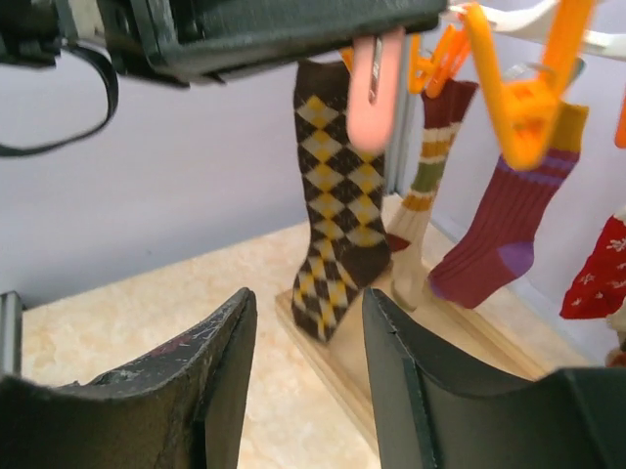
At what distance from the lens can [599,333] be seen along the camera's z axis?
58.1 centimetres

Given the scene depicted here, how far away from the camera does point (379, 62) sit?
125mm

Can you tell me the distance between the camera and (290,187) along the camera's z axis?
2.686 feet

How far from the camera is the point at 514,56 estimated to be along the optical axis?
562 mm

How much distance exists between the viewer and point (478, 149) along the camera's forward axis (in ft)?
2.298

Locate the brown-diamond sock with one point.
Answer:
(331,195)

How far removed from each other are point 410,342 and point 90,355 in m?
0.620

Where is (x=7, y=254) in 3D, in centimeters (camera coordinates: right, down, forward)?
(-46.5, 3.0, 64.8)

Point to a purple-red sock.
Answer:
(500,225)

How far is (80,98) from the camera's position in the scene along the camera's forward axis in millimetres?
569

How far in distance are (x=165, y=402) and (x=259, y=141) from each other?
27.41 inches

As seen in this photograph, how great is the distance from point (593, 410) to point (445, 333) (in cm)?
61.3

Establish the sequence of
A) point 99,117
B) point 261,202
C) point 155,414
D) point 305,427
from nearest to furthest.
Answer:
point 155,414 → point 305,427 → point 99,117 → point 261,202

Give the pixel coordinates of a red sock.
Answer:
[622,254]

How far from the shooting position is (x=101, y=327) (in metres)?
0.631

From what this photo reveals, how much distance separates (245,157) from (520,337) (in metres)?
0.523

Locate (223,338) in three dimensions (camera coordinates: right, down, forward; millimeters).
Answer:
(-21, 24, 100)

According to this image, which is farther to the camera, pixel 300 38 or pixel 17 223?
pixel 17 223

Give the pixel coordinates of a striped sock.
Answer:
[422,191]

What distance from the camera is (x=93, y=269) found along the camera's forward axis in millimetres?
728
